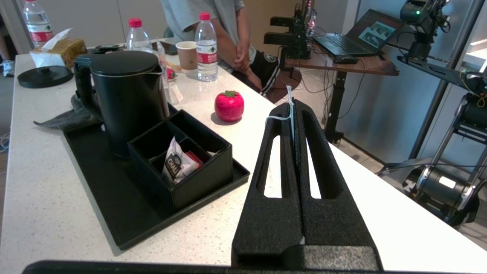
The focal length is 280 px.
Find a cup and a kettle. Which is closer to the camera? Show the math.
Cup: pixel (186, 47), depth ≈ 90.1 cm
Kettle: pixel (126, 71), depth ≈ 47.1 cm
Comparison: 47.1 < 90.1
Answer: kettle
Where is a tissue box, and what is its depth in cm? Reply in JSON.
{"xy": [59, 56], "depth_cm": 86.5}
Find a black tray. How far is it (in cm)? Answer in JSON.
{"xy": [137, 215], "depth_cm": 44.1}
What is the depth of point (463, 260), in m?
0.414
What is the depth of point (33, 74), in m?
0.831
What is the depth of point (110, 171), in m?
0.522
